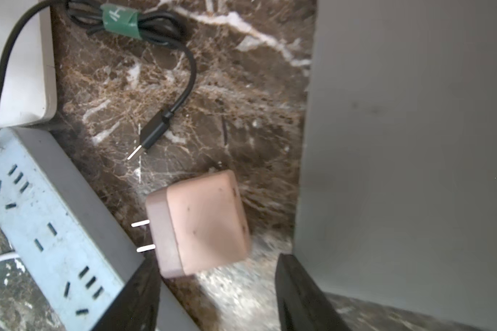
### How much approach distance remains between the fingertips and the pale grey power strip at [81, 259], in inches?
1.0 inches from the fingertips.

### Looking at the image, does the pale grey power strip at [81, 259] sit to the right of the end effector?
Nope.

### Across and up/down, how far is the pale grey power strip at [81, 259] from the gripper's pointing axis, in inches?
The gripper should go 2.9 inches to the left and 1.1 inches down.

